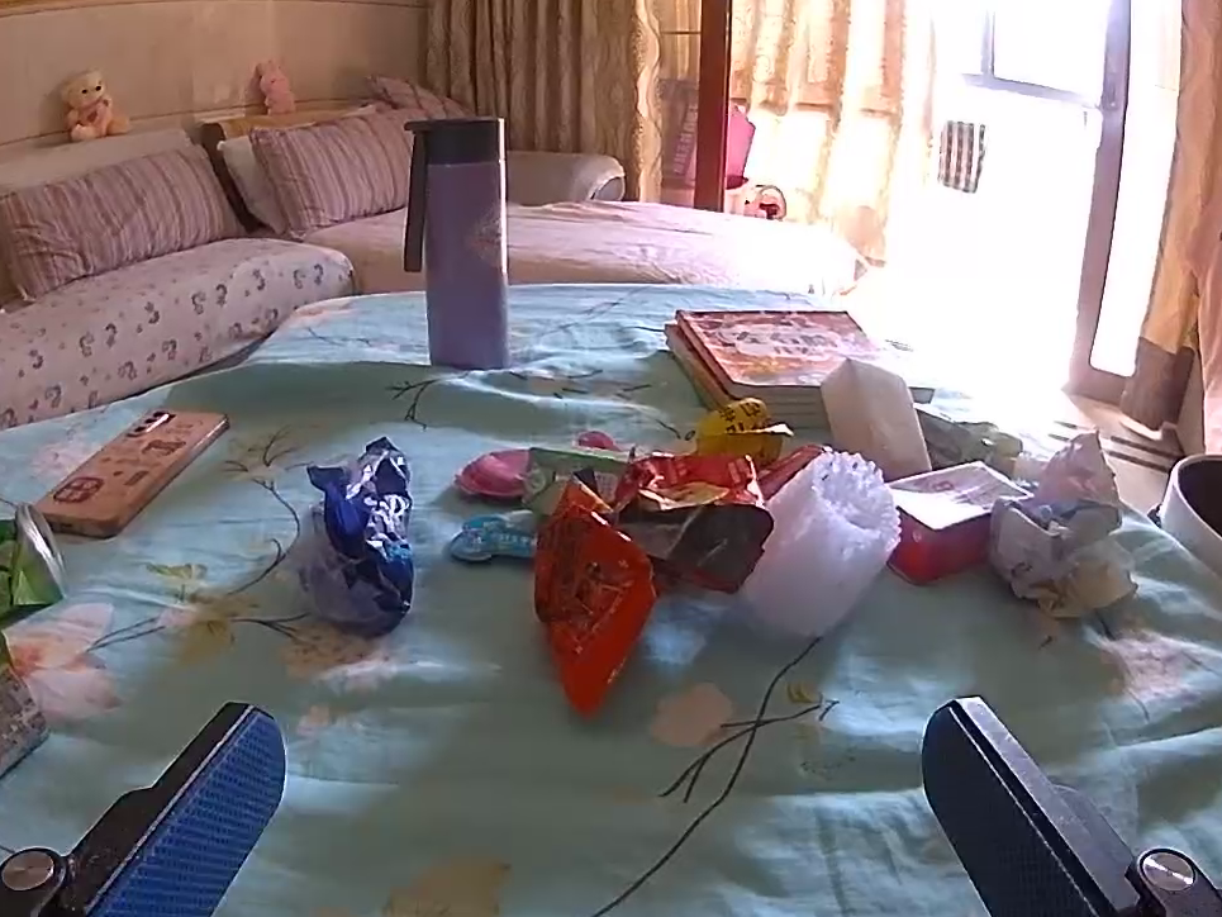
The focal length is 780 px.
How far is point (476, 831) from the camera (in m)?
0.226
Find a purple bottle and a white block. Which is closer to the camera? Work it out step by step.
Purple bottle: pixel (461, 241), depth: about 53.3 cm
White block: pixel (874, 411), depth: about 41.0 cm
Comparison: 41.0 < 53.3
Closer to the camera: white block
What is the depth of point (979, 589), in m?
0.346
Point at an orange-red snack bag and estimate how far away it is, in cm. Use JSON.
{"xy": [590, 608], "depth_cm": 29.0}
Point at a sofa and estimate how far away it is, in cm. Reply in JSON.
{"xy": [0, 321], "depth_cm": 134.4}
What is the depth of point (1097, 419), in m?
1.955
